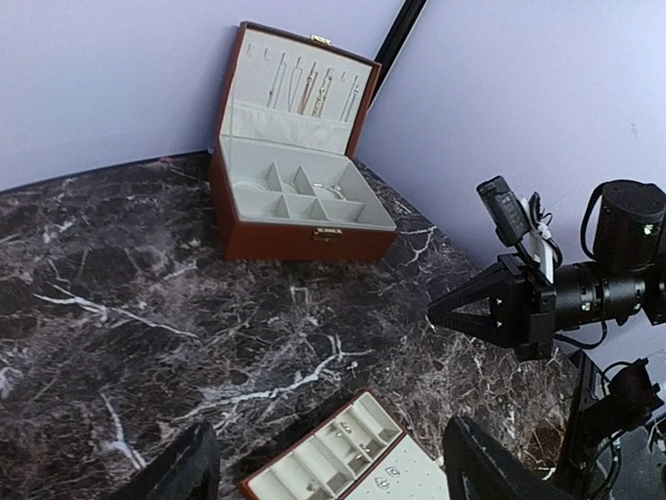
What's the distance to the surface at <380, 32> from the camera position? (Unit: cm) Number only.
64.4
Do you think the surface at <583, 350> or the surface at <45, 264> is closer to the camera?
surface at <45, 264>
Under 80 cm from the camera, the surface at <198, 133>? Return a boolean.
true
